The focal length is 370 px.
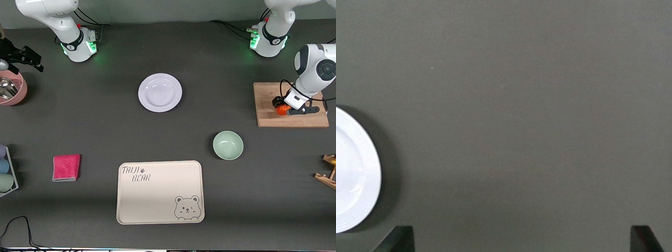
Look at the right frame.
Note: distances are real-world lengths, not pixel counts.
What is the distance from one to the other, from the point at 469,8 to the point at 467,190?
28.3 cm

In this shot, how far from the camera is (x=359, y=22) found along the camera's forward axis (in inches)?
22.93

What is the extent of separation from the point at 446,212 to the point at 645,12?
1.431ft

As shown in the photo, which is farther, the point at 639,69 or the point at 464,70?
the point at 464,70

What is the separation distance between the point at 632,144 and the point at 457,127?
0.268m

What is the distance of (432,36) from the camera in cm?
56.2

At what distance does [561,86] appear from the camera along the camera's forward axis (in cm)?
53.7

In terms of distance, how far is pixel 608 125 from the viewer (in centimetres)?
53.4

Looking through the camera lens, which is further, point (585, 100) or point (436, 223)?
point (436, 223)

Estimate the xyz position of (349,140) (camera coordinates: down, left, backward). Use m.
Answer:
(0.022, 0.242, -0.607)

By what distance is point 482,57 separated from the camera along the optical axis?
55.3 centimetres

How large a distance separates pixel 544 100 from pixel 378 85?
0.265m

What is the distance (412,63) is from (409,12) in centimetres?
7.6

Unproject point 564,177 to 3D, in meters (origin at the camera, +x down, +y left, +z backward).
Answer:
(0.079, -0.094, -0.564)

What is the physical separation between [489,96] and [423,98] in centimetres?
10.5

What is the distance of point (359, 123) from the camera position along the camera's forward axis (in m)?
0.620

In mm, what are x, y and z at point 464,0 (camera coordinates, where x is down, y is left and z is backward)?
(-185, 57, -540)

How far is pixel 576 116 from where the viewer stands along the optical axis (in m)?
0.541

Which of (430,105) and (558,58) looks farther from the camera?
(430,105)

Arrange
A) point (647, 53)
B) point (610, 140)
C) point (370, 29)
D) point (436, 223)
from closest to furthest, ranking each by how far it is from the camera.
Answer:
point (647, 53) → point (610, 140) → point (370, 29) → point (436, 223)

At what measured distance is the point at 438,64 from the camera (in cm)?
56.9

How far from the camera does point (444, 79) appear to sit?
0.572 meters

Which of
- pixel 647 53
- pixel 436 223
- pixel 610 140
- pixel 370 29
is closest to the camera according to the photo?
pixel 647 53
